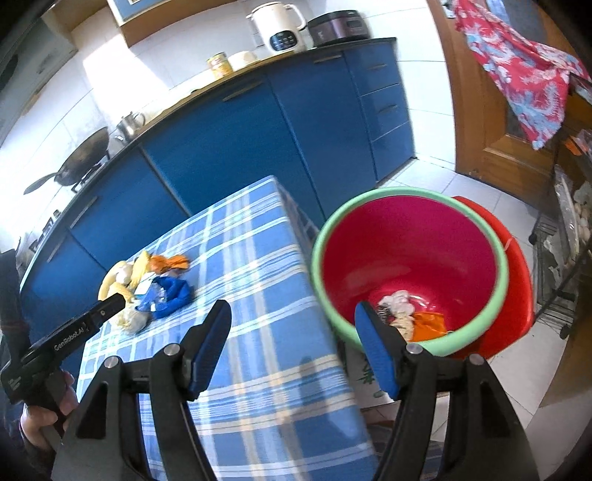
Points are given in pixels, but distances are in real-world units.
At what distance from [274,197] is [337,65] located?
0.747 m

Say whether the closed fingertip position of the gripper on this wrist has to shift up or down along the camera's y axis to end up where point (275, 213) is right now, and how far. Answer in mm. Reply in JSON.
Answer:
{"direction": "up", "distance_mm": 87}

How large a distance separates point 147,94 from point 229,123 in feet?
2.111

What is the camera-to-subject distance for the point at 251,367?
0.638 feet

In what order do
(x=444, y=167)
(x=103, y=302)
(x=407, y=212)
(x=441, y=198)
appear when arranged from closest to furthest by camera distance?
(x=103, y=302) < (x=441, y=198) < (x=407, y=212) < (x=444, y=167)

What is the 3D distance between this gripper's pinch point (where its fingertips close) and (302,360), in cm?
8.6

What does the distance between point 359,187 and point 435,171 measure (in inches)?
20.37

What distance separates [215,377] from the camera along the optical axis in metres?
0.197

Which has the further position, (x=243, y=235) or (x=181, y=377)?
(x=243, y=235)

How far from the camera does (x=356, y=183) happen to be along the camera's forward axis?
3.466 feet

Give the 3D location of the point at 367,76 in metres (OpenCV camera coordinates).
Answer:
(0.332, -0.769, 0.790)

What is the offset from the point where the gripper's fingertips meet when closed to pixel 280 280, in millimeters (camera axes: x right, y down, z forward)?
(-18, 5, 130)

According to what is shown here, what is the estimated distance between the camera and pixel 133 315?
0.892 feet

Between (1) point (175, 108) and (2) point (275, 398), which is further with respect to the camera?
(1) point (175, 108)

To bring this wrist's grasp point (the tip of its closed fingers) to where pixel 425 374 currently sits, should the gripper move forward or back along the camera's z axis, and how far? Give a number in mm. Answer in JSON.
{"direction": "back", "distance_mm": 72}

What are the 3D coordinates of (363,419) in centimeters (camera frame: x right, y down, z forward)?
(5.4, 13.8, 13.5)

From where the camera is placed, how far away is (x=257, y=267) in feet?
0.942

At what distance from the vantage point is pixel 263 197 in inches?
16.27

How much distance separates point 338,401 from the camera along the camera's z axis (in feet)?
0.481

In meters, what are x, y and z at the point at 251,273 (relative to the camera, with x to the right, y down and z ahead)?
(-0.055, 0.036, 0.285)

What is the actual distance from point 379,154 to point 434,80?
0.535 meters

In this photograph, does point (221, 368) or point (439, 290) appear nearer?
point (221, 368)

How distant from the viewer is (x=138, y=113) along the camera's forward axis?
2.358 ft

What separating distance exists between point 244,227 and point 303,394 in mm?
270

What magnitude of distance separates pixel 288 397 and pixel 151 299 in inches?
9.36

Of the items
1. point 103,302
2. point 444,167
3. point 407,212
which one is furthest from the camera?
point 444,167

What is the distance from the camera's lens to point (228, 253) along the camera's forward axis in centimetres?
33.0
